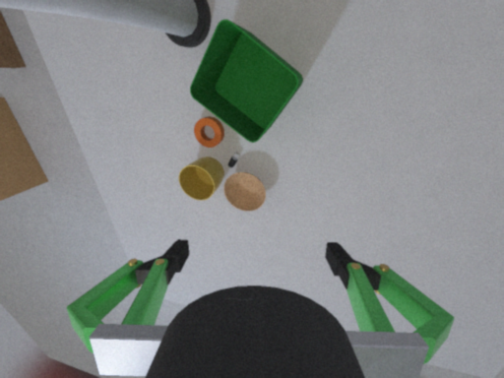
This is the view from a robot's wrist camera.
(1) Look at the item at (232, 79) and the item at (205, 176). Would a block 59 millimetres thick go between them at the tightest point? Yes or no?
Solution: Yes.
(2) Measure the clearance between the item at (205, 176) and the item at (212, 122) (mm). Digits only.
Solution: 25
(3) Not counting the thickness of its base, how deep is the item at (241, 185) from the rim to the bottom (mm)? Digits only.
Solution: 31
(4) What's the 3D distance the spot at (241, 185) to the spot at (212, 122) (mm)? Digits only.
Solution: 154
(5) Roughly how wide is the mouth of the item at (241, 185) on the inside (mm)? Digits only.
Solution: 92
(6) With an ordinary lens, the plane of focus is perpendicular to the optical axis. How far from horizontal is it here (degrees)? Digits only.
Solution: 32
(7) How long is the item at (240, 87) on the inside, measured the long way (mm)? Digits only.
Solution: 132
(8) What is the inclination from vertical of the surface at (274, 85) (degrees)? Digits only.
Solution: 90
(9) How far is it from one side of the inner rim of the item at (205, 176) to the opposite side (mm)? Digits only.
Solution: 79
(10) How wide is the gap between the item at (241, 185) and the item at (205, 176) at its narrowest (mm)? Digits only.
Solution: 10
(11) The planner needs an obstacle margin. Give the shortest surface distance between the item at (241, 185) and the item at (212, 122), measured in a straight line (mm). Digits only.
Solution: 70
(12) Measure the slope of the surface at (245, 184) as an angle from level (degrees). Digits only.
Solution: 2
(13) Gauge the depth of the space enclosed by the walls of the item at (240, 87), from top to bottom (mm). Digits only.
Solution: 95
